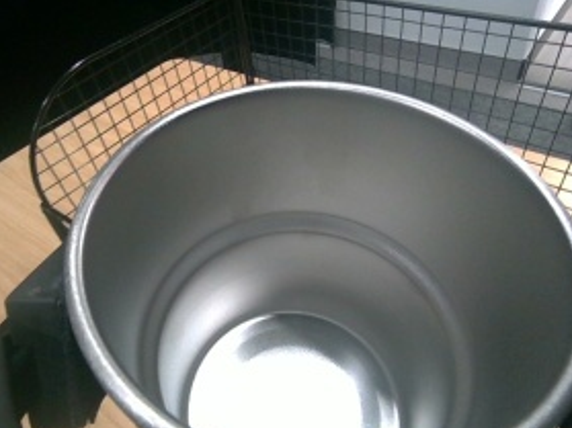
How much further from the lens than the spot at <60, 170> is the spot at <134, 97> in inches? Answer: 4.5 in.
Let me know the depth of the spot at <25, 218>. Give it in inches. Answer: 16.2 in.
Tell me the distance from the viewpoint to the spot at <103, 107>. Give it in inches. Answer: 22.0 in.
Is it the case that the spot at <534, 74> is closer to the camera than the spot at <31, 191>? True or false? Answer: False.
Camera distance of the spot at <536, 56> in inches? Answer: 66.6 in.
